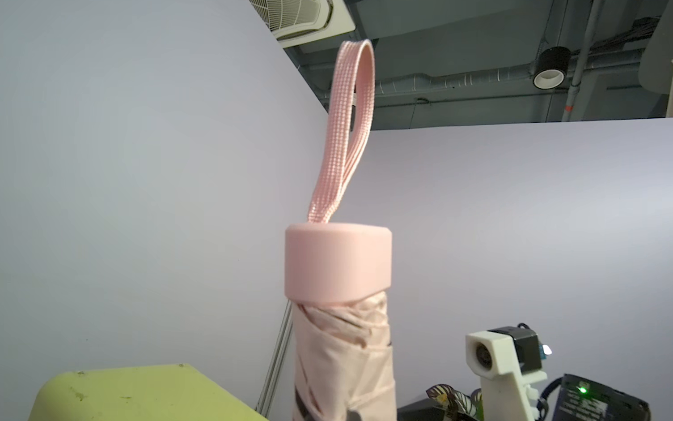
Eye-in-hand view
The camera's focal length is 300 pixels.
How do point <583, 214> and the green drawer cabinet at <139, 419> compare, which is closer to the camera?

green drawer cabinet at <139, 419>

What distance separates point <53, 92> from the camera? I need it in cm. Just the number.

43.4

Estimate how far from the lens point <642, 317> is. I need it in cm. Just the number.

60.1

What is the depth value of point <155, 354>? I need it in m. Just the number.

0.574

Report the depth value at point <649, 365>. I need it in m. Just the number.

0.570

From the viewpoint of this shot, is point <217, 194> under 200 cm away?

Yes

